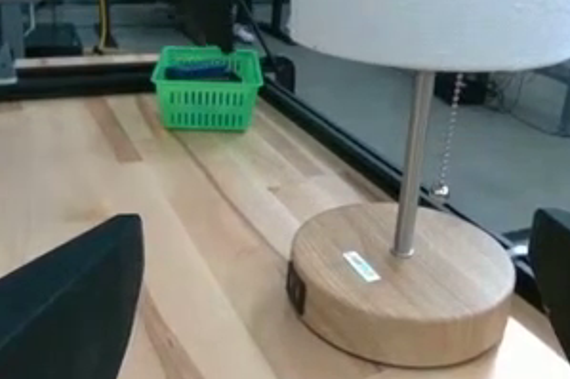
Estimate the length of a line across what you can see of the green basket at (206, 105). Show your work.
Actual span ≈ 10.3 cm
Edges: (157, 89), (258, 89)
Span in pixels = 258 − 157 = 101 px
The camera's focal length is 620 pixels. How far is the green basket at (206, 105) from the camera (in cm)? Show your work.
Depth = focal length × actual span / span in pixels = 620 × 10.3 / 101 = 63.2 cm
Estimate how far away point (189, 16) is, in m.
0.560
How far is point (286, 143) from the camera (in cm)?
64.2
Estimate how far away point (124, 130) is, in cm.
64.4
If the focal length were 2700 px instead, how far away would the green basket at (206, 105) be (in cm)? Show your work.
Depth = focal length × actual span / span in pixels = 2700 × 10.3 / 101 = 275.3 cm
